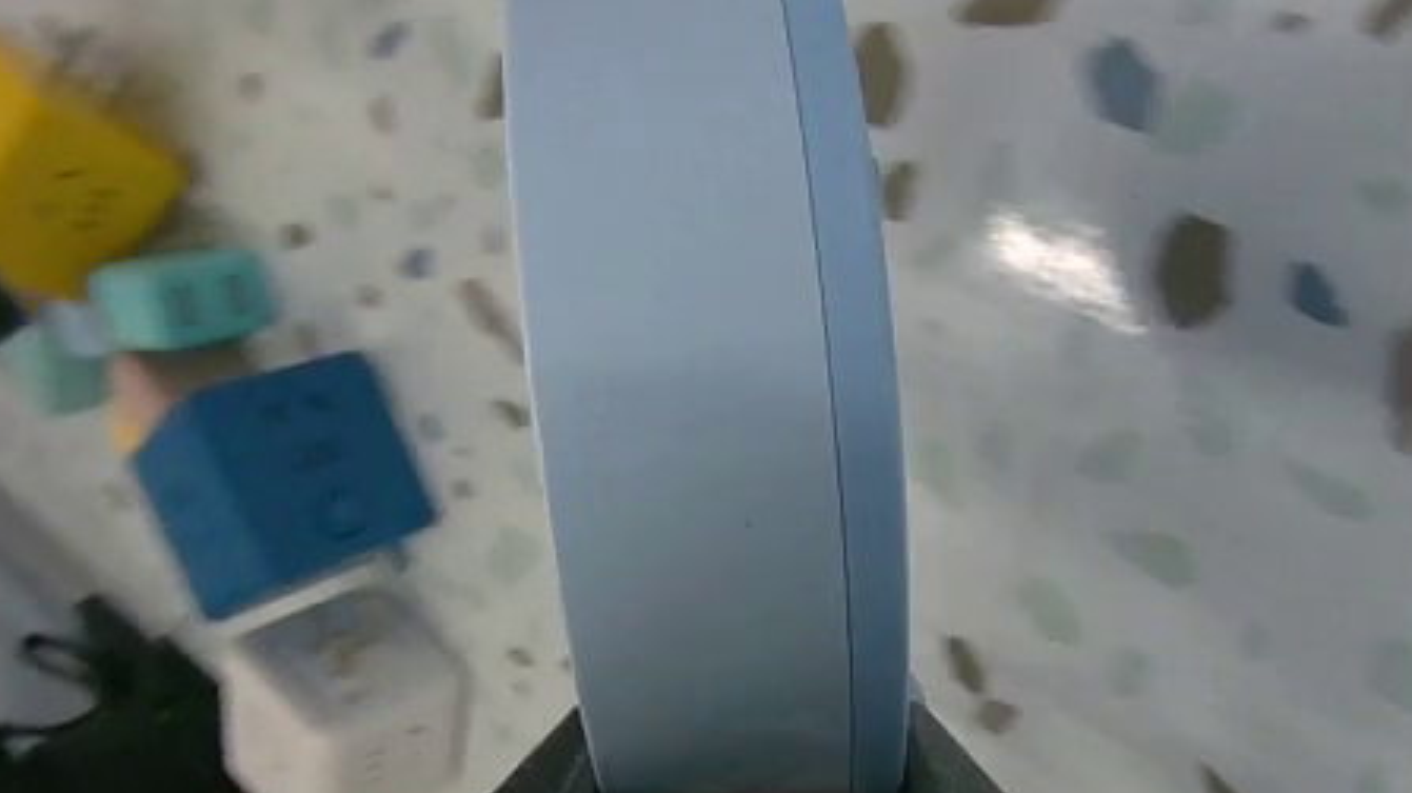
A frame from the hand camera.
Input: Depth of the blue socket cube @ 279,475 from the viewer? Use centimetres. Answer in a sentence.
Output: The blue socket cube @ 279,475 lies at roughly 35.0 centimetres from the camera.
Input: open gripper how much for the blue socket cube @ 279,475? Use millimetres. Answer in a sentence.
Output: In reality, the blue socket cube @ 279,475 is 74 millimetres wide.
